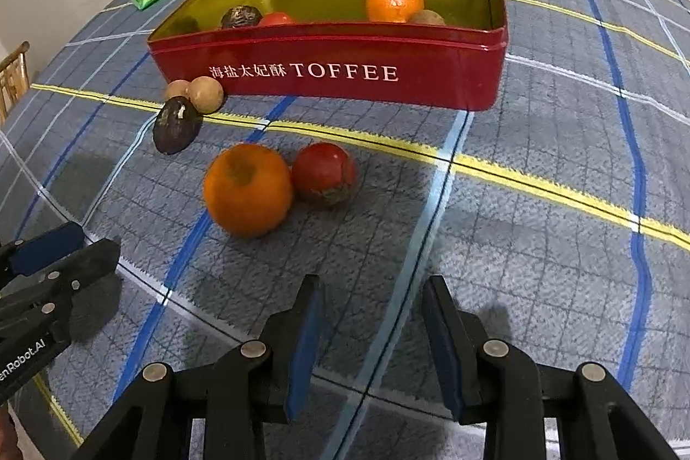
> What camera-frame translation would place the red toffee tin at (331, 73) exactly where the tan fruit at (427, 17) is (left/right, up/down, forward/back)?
2.3 inches to the right, 1.9 inches up and 0.7 inches forward.
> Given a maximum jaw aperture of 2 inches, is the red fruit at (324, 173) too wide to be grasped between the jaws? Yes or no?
No.
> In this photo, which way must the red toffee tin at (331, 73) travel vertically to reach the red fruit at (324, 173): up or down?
Down.
